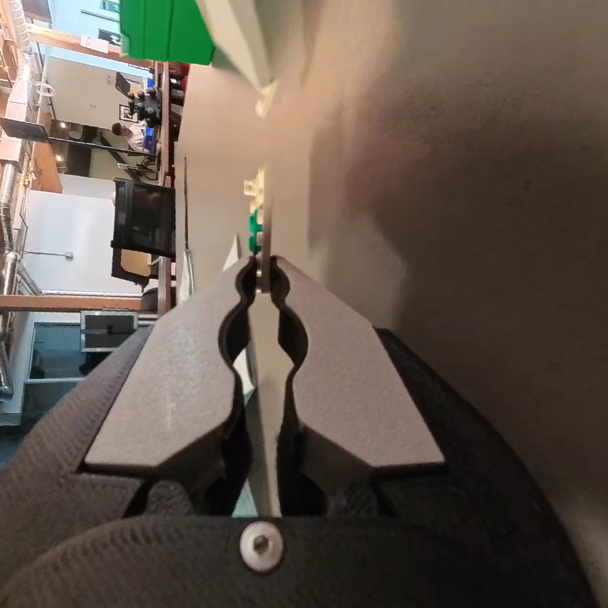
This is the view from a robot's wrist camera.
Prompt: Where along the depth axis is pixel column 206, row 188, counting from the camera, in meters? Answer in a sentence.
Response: The range from the camera to pixel column 206, row 188 is 0.437 meters.

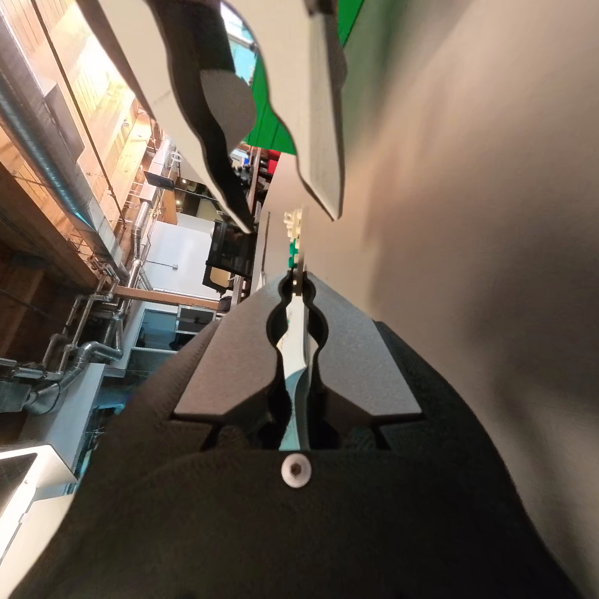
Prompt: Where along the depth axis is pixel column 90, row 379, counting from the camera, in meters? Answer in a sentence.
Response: The range from the camera to pixel column 90, row 379 is 4.121 meters.

